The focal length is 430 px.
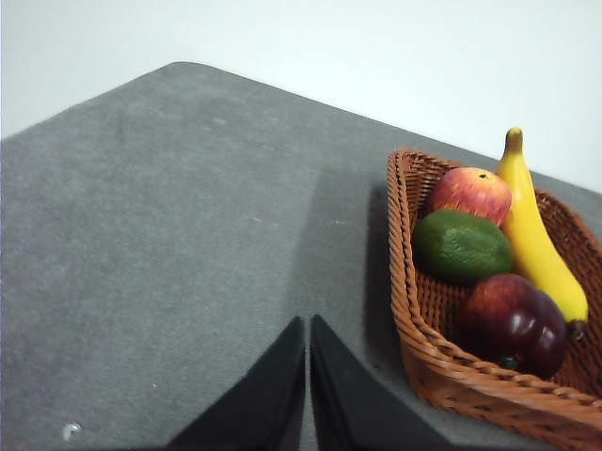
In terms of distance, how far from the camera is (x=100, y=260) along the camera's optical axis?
280 mm

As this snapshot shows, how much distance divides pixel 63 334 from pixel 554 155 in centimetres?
74.8

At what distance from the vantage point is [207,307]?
273mm

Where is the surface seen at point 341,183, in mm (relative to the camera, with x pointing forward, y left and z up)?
(476, -38, 47)

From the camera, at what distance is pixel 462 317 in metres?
0.28

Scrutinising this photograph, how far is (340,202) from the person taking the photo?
0.44 m

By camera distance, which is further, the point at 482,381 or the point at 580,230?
the point at 580,230

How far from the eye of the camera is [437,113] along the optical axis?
698 millimetres

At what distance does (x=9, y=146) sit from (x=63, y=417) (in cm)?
26.2

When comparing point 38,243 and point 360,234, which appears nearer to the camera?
point 38,243

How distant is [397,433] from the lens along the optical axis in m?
0.07

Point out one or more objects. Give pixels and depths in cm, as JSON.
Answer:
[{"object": "long yellow banana", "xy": [536, 240], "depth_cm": 36.9}, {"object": "brown woven wicker basket", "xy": [414, 320], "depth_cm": 22.3}, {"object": "flat dark green fruit", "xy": [461, 246], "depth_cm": 32.6}, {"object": "glossy dark purple-maroon plum", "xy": [513, 322], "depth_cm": 25.4}, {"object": "red-and-yellow apple", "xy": [470, 193], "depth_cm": 37.2}]

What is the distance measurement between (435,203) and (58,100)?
67.8cm

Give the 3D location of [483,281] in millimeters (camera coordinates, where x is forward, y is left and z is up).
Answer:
(284, -116, -37)

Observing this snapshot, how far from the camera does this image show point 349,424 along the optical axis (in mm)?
72

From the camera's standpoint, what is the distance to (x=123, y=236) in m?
0.31

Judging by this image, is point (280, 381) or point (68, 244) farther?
point (68, 244)

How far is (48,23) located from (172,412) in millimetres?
713
